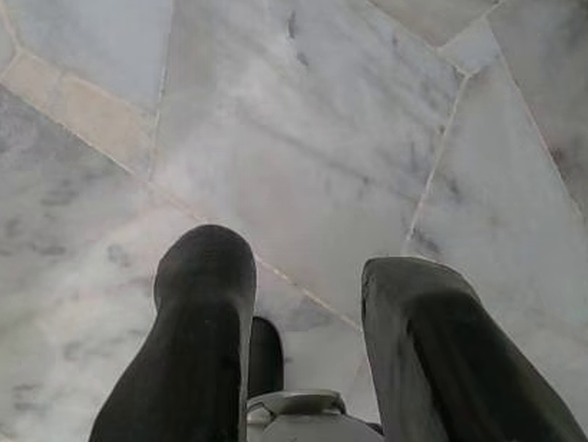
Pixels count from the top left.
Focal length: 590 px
what's the real distance point x=75, y=409 to point x=43, y=172
[A] 11.9 centimetres
[B] 17.4 centimetres
[C] 25.5 centimetres
=> [C]
From where the camera stands, is point x=116, y=398 or point x=360, y=38 closer?
[A] point x=360, y=38
[B] point x=116, y=398
=> [B]
Of point x=415, y=296 and point x=43, y=172, which lies nearer to the camera?
[A] point x=43, y=172
[B] point x=415, y=296
=> [B]
What's the depth to point x=197, y=171?
[A] 126.7 centimetres
[B] 31.6 centimetres
[C] 63.2 centimetres
[D] 15.8 centimetres
=> [C]
Please tell me the depth of point x=49, y=27 as seen from the camera.
[A] 91.1 centimetres
[B] 62.3 centimetres
=> [B]
Guess how far point x=75, y=409 is from the lens.
[A] 105.8 centimetres
[B] 186.1 centimetres
[C] 327.4 centimetres
[D] 60.2 centimetres
=> [D]
Work out how far point x=360, y=38 is from point x=197, y=171.
[A] 42.4 centimetres
[B] 23.8 centimetres
[C] 13.4 centimetres
=> [B]
